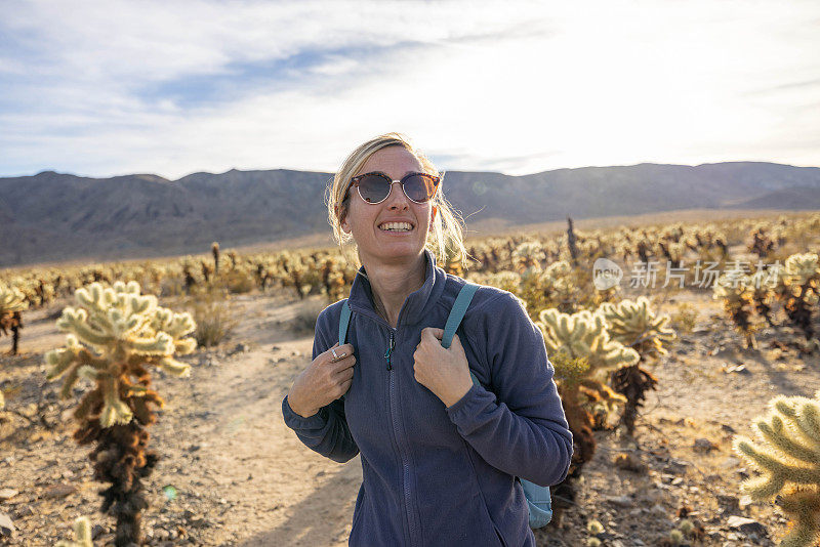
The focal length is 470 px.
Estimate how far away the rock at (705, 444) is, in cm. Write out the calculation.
Endpoints: (692, 445), (718, 447)
Physical size ≈ 31.7 cm
Size in the image = √((718 - 692)² + (447 - 445)²) = 26 px
Depth = focal length × physical size / size in the image = 470 × 31.7 / 26 = 573.0 cm
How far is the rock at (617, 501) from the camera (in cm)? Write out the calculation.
Endpoints: (607, 502), (632, 502)
Physical size ≈ 25.2 cm
Size in the image = 632 - 607 = 25 px
Depth = focal length × physical size / size in the image = 470 × 25.2 / 25 = 473.8 cm
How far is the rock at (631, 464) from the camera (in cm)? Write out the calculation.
Endpoints: (614, 459), (647, 467)
Physical size ≈ 37.8 cm
Size in the image = √((647 - 614)² + (467 - 459)²) = 34 px
Depth = focal length × physical size / size in the image = 470 × 37.8 / 34 = 522.5 cm
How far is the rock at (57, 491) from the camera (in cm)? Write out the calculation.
Endpoints: (42, 494), (76, 488)
Physical size ≈ 37.1 cm
Size in the image = √((76 - 42)² + (494 - 488)²) = 35 px
Depth = focal length × physical size / size in the image = 470 × 37.1 / 35 = 498.2 cm
